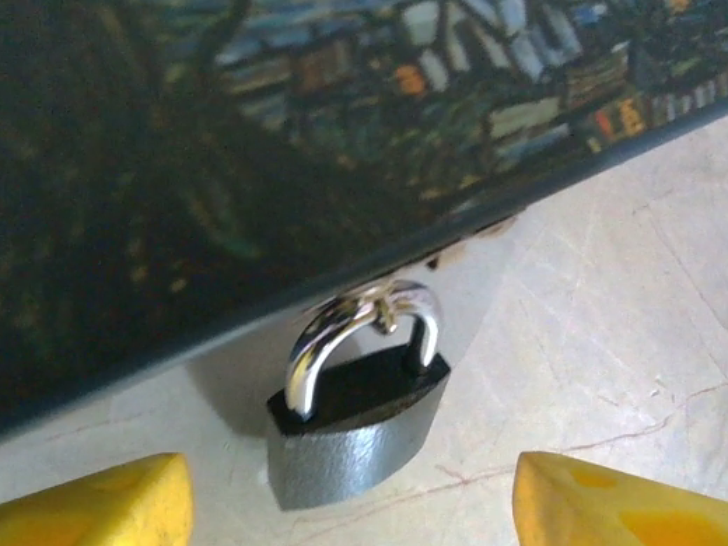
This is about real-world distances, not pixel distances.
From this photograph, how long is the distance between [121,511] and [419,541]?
68 millimetres

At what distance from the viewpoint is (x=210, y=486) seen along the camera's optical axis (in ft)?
0.339

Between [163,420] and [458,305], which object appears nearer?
[163,420]

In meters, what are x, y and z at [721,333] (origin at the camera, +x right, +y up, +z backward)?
(0.100, -0.017, -0.155)

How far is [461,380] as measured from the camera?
126 millimetres

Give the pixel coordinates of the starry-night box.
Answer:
(328,93)

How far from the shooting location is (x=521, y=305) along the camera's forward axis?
135mm

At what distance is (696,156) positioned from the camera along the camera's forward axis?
0.543 feet

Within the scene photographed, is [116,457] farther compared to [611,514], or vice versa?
[116,457]

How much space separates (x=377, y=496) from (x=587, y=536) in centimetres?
5.4

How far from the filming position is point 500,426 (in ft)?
0.416

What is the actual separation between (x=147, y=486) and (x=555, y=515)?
0.058 meters

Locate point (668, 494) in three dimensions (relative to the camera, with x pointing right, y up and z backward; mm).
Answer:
(41, -30, -74)

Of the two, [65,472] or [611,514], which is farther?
[65,472]

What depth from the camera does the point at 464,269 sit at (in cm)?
13.1

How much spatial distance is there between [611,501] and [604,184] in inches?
3.98

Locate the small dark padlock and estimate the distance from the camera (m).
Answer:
[356, 415], 0.088 m

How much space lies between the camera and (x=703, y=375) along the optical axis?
0.150 meters

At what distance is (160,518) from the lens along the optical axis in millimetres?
78
